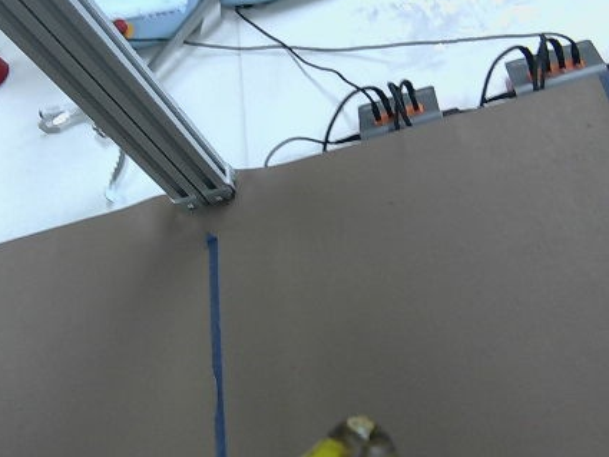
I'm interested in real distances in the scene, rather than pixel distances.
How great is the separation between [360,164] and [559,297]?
0.725 feet

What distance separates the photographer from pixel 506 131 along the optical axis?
62.4cm

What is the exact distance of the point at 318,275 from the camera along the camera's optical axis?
0.623 metres

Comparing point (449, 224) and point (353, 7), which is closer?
point (449, 224)

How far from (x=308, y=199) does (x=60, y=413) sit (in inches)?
12.62

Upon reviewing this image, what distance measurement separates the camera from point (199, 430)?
0.596 meters

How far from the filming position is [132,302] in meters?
0.679

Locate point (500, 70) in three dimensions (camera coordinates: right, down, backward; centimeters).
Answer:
(22.2, -17.9, -75.4)

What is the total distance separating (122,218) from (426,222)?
337 mm

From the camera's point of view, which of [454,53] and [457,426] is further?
[454,53]

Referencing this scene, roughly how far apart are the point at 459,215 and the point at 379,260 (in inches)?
3.23

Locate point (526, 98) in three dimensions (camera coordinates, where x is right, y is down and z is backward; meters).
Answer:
(0.210, -0.124, -0.631)

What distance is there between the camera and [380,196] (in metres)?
0.637

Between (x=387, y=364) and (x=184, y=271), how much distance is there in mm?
231

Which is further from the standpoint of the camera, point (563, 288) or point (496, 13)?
point (496, 13)

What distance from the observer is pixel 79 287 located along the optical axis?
711 millimetres

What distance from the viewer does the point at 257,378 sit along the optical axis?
1.966ft

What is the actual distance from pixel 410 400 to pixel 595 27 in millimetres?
485

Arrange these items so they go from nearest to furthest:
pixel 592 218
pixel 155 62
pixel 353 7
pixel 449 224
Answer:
pixel 592 218 < pixel 449 224 < pixel 353 7 < pixel 155 62

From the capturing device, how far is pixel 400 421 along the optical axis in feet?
1.786

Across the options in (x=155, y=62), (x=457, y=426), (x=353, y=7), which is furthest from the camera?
(x=155, y=62)

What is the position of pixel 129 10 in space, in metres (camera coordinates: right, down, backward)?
(-0.276, -0.344, -1.014)

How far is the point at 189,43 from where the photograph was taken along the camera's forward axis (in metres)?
0.970
